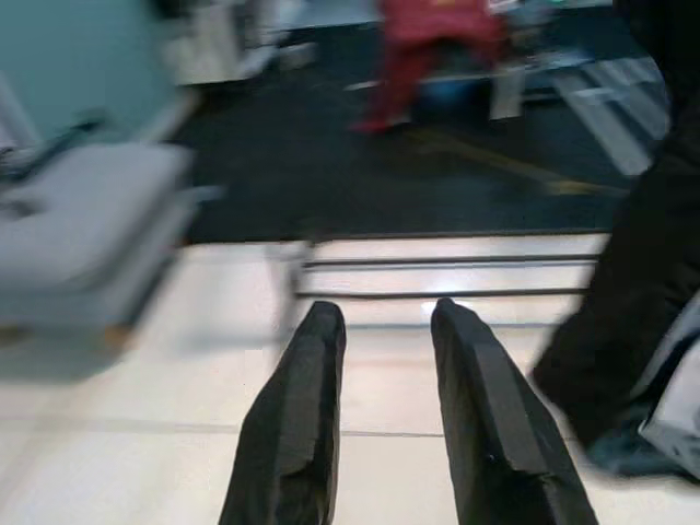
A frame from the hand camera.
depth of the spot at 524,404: 6.6 cm
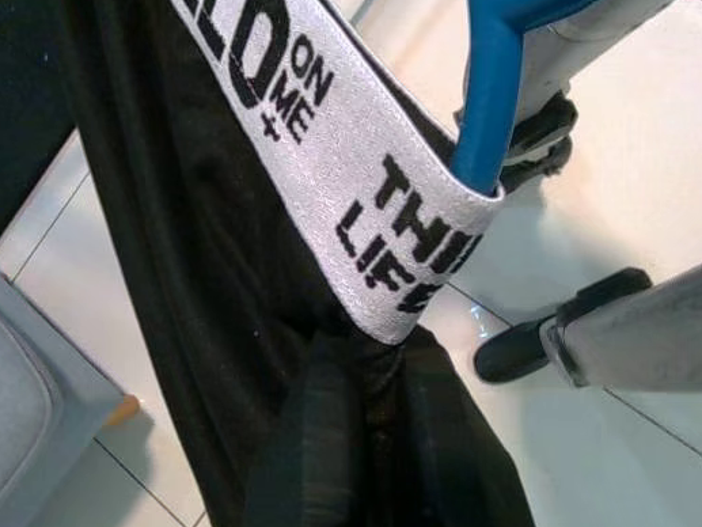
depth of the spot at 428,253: 7.2 cm
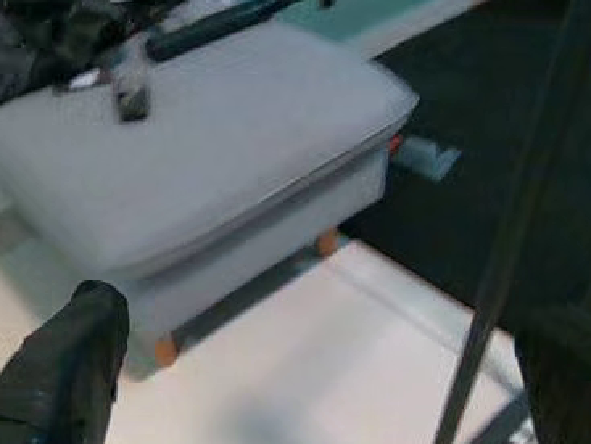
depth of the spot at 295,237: 89.8 cm
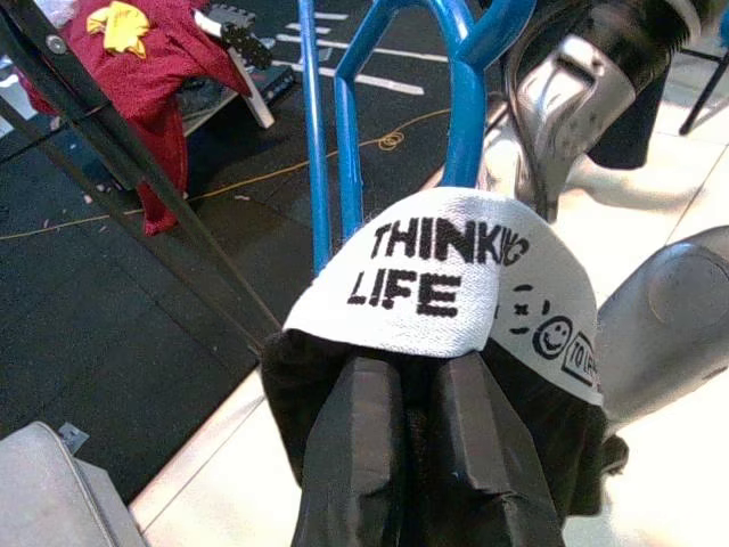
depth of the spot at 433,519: 6.7 cm
